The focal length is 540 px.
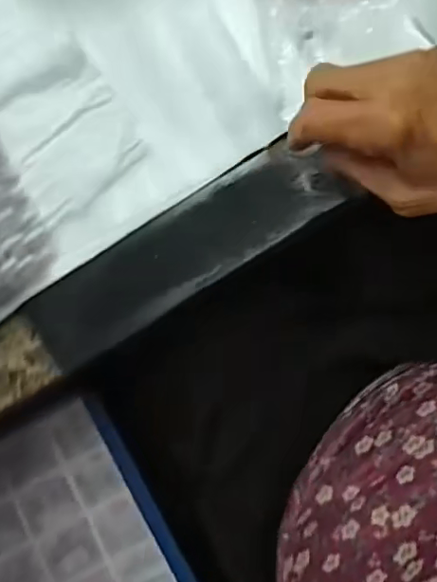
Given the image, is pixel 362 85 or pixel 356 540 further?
pixel 356 540

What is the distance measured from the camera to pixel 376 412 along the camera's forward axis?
354 millimetres

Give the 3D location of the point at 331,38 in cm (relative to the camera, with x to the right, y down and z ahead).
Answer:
(7.2, -16.2, 32.5)

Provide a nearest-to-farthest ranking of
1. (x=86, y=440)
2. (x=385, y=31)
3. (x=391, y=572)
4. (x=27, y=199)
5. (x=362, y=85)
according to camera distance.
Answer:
(x=362, y=85), (x=391, y=572), (x=385, y=31), (x=27, y=199), (x=86, y=440)

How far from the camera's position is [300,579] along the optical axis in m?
0.326

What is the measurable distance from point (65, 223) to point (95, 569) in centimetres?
37.8

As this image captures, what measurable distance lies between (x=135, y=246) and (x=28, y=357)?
10.6 centimetres

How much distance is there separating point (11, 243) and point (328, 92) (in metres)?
0.214

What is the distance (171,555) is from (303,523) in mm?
163

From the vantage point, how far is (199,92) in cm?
33.3

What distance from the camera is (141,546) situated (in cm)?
55.7

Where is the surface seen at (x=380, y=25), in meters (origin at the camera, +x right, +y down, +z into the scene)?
(0.103, -0.169, 0.319)

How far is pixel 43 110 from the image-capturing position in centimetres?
35.7

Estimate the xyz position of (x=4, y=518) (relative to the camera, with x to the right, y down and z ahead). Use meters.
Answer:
(-0.215, 0.227, 0.587)

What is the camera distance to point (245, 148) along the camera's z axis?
32.8 centimetres

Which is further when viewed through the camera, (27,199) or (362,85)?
(27,199)

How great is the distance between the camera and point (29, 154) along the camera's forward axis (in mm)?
363

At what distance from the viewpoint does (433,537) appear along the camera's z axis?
0.280 meters

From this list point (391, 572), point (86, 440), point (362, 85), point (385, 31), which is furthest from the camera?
point (86, 440)

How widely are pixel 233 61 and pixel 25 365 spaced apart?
0.242 meters

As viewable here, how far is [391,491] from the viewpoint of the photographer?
12.11 inches

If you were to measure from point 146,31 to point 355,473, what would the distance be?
311 mm

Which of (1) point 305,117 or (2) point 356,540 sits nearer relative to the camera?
(1) point 305,117
